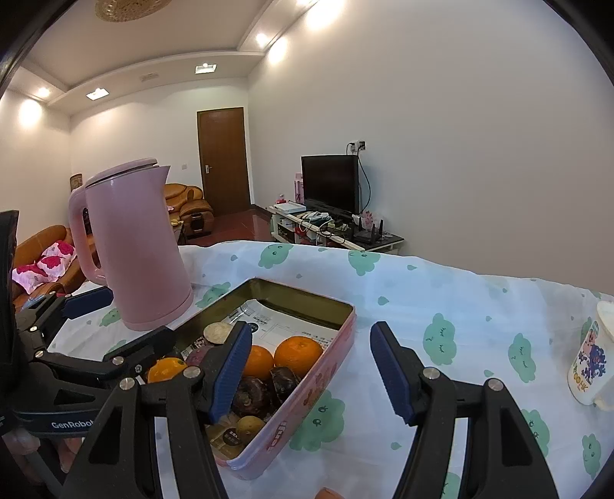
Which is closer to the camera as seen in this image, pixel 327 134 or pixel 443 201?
pixel 443 201

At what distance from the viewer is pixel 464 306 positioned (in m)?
0.244

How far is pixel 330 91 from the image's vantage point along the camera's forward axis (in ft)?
5.593

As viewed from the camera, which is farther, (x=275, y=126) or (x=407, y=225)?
(x=275, y=126)

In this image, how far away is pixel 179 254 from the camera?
32.4 cm

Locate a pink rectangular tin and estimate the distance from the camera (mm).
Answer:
(326, 361), 191 mm

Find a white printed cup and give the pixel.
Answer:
(593, 365)

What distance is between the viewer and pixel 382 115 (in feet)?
4.406

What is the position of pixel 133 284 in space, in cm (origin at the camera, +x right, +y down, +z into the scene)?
(-23.8, 2.7, 25.3)

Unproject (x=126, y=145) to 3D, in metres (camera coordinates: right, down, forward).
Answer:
(-3.220, -2.091, 2.793)

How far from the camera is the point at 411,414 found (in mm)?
58

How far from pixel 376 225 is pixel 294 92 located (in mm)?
1946

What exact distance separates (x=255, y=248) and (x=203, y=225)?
3127 mm

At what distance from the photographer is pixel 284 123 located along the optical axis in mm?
2572

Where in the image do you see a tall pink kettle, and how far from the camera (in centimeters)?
(134, 245), 24.3 centimeters

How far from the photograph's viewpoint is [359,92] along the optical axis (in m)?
1.438

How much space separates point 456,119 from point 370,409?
54.80 inches

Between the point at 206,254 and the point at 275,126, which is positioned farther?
the point at 275,126

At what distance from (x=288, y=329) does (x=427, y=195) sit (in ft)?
4.314

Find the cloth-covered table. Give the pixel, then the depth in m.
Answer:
(441, 292), 0.260 m

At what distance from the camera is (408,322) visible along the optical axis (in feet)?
0.861
